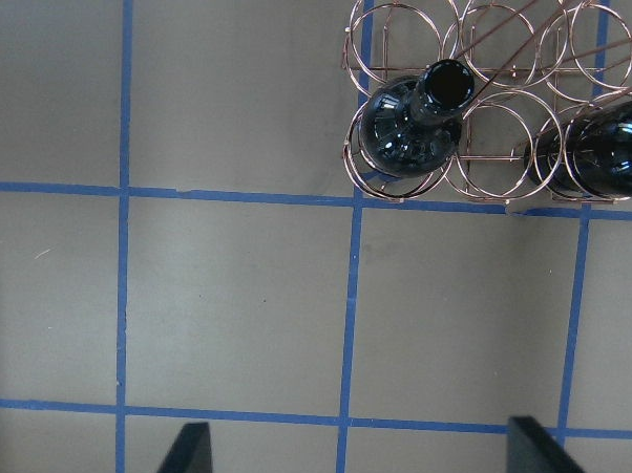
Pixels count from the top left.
How much reach is still needed along the approach axis to get level with the basket @ (485,194)?
[A] 30.4 centimetres [B] 49.0 centimetres
[A]
in the cam frame, jaws up or down toward the basket @ (485,194)
[A] up [B] down
[A]
Looking at the gripper, is the basket @ (485,194) off to its left or its right?
[A] left [B] right
[B]
